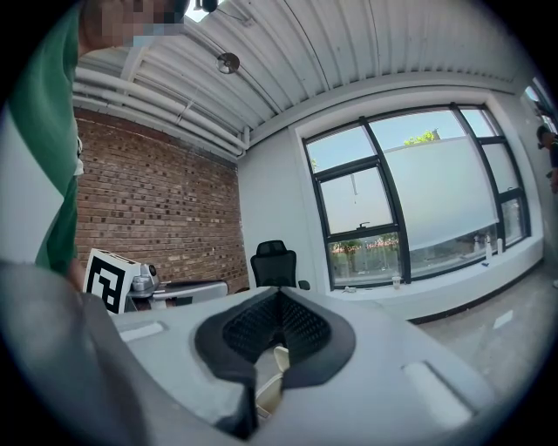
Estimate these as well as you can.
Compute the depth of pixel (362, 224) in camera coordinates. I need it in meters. 1.392 meters, roughly.
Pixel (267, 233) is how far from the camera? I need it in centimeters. 171.4 centimeters or so.
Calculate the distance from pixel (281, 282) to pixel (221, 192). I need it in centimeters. Around 141.7 centimeters.
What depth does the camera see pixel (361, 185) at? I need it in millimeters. Pixel (361, 185) sits about 1400 millimeters away.
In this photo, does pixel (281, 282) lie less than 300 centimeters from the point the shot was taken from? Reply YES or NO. YES.
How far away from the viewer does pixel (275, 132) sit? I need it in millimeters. Its depth is about 1741 millimeters.
